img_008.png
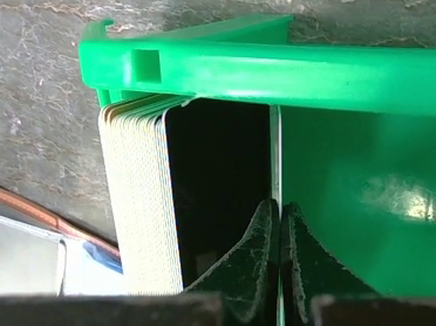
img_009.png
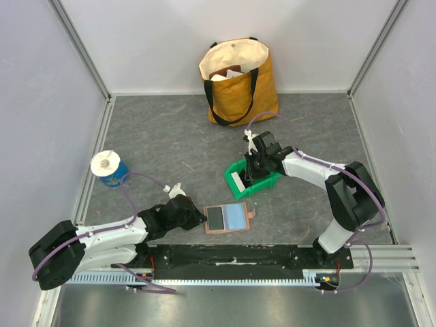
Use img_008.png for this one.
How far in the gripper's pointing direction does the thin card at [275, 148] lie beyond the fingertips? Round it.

Approximately 3 cm.

